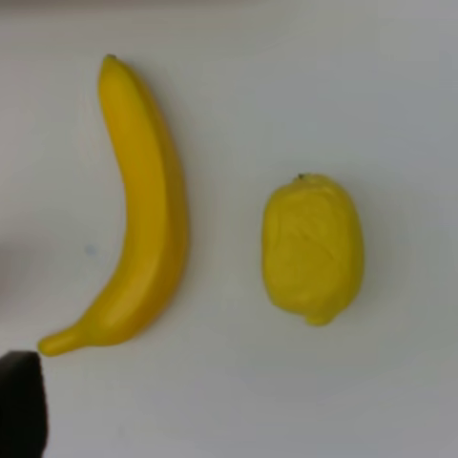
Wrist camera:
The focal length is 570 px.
How far ahead of your fingertips is the lemon, counting only the way the gripper faces, in centimetres?
Answer: 18.1 cm
Follow the gripper's pointing line: does it get within 3 cm of the lemon?
Answer: no
